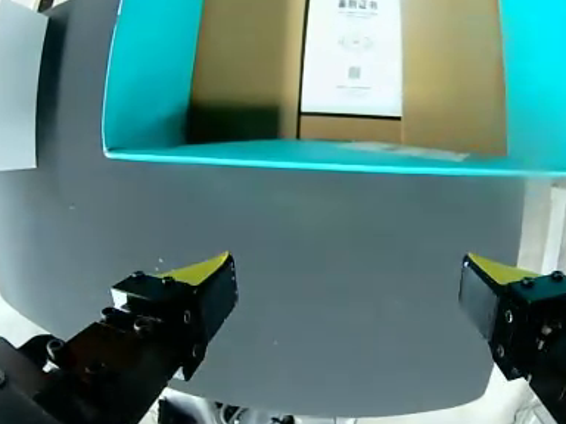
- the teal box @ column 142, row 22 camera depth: 233 millimeters
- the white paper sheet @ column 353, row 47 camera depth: 312 millimeters
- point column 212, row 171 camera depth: 373 millimeters
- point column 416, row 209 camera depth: 332 millimeters
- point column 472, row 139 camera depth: 301 millimeters
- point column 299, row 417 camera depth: 446 millimeters
